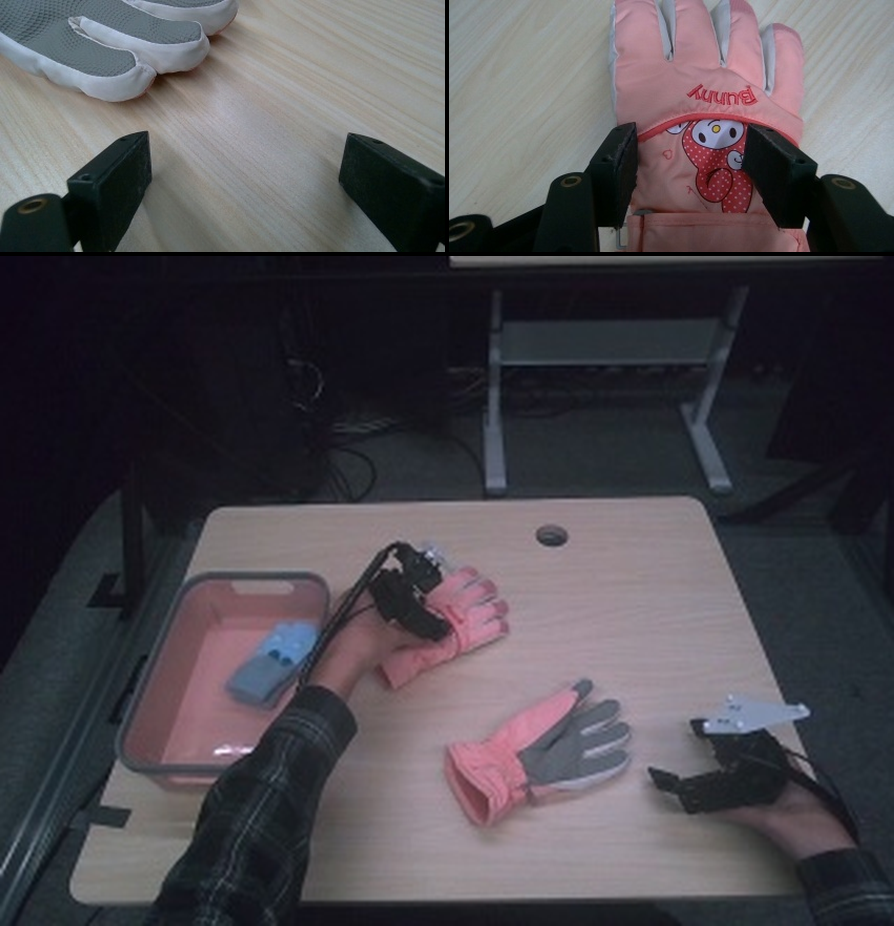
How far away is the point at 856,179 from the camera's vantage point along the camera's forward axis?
0.423 ft

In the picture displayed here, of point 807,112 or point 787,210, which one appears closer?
point 787,210

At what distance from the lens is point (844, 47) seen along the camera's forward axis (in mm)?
146

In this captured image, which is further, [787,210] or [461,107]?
[461,107]

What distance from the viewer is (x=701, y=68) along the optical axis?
108 millimetres

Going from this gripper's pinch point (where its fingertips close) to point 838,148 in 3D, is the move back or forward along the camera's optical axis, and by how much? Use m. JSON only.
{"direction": "forward", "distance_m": 0.020}

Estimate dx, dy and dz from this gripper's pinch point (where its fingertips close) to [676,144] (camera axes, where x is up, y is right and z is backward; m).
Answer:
(0.000, -0.008, 0.025)

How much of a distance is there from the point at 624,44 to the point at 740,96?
56mm

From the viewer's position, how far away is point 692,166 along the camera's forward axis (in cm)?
8.9

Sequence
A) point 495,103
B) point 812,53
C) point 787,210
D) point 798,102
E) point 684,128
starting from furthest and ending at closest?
point 495,103
point 812,53
point 798,102
point 684,128
point 787,210

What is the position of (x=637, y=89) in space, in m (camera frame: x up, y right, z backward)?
(0.015, -0.014, -0.091)

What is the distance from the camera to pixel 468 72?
6.99 inches

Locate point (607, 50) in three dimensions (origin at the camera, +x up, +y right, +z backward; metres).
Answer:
(0.055, -0.048, -0.167)

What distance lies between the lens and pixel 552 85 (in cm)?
16.6

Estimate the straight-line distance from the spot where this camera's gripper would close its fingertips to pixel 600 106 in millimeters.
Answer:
77

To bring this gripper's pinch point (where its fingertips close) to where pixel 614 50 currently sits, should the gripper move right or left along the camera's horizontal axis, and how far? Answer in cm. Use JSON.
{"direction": "left", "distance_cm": 3.4}

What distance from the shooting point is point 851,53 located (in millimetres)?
145

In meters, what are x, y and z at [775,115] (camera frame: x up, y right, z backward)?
(0.005, 0.046, -0.100)

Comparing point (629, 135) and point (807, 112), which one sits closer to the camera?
point (629, 135)

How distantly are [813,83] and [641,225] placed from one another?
0.13m

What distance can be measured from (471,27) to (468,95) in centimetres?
6.0

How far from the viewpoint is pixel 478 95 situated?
172 millimetres

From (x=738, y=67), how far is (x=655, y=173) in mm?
71

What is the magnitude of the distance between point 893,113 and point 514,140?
0.24 metres

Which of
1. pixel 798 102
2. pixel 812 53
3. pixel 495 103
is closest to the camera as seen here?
pixel 798 102

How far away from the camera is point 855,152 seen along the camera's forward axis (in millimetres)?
132

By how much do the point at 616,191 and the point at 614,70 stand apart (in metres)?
0.05
